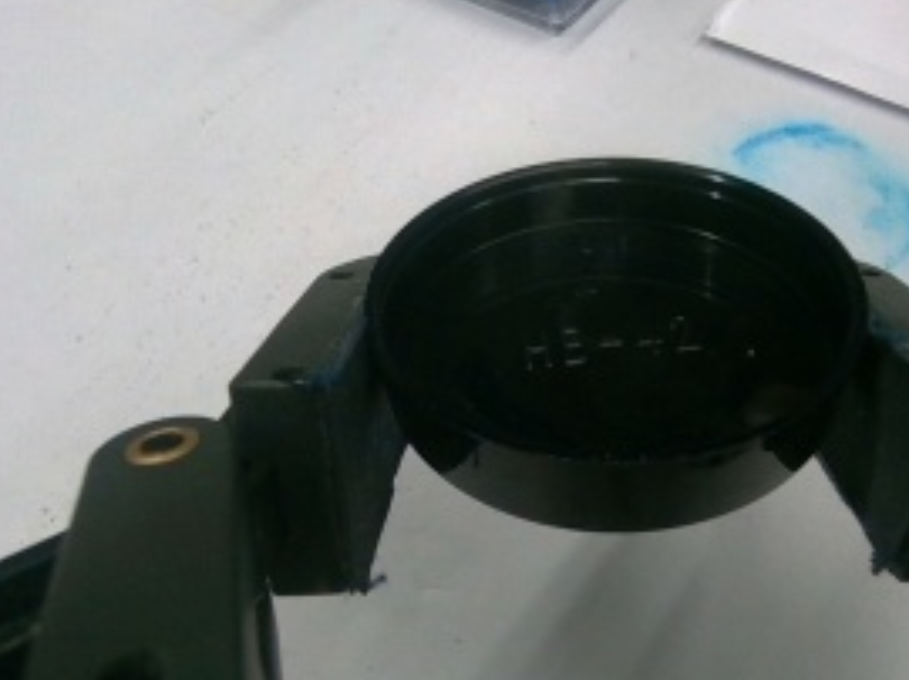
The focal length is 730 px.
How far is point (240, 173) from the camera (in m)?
0.195
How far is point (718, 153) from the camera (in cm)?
18.1
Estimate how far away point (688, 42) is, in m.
0.203
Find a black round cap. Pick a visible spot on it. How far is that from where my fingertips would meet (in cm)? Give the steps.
Where the fingertips would meet: at (595, 325), depth ≈ 10.8 cm
Black round cap: at (614, 334), depth ≈ 10.7 cm
Forward = object depth - fingertip depth = 10.7 - 10.8 = -0.1 cm
Right of the fingertips ≈ 0.3 cm
Down from the fingertips ≈ 0.1 cm
Total distance = sqrt(forward^2 + right^2 + down^2) = sqrt((-0.1)^2 + 0.3^2 + 0.1^2) = 0.3 cm
